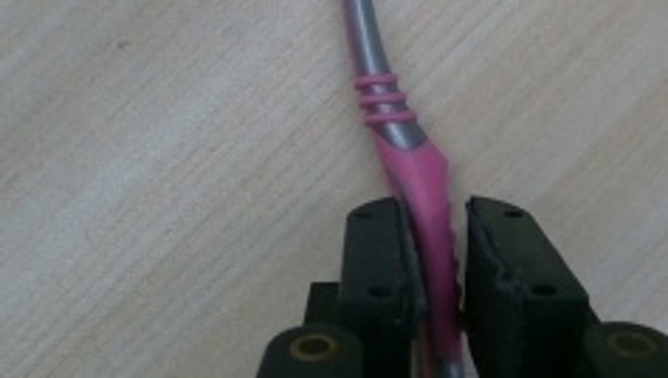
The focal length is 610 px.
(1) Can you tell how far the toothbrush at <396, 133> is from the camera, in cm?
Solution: Roughly 9.3 cm.
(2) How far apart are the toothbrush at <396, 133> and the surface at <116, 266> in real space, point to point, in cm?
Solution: It comes to 6.0 cm.
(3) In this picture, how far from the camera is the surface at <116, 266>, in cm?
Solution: 11.8 cm.
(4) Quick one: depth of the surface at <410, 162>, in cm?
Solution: About 9.3 cm.
